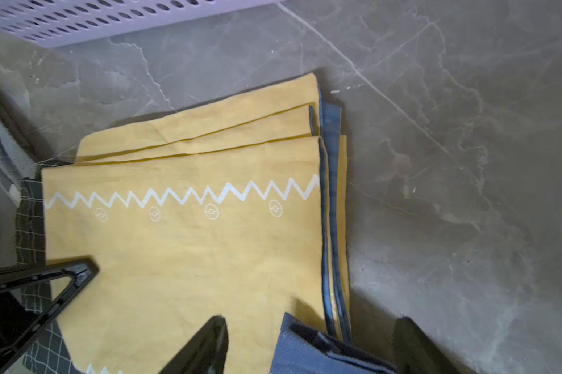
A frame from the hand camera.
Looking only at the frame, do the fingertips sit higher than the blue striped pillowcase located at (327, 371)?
yes
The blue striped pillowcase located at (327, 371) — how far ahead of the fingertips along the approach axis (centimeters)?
1.8 centimeters
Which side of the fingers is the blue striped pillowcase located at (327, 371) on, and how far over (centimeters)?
right: 1.1 centimeters
